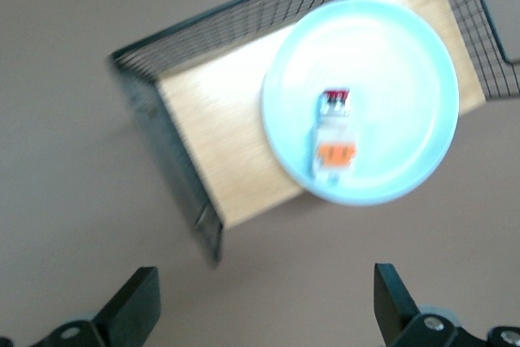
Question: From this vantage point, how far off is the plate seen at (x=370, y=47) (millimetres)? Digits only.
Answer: 338

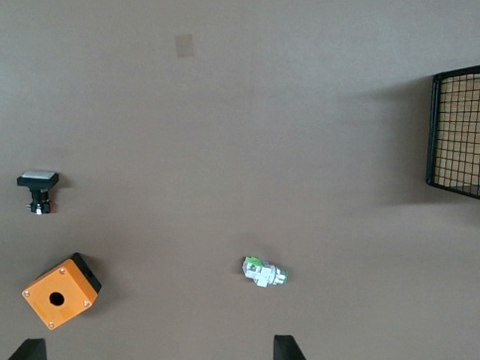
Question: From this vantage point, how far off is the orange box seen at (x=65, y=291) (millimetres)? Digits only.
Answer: 542

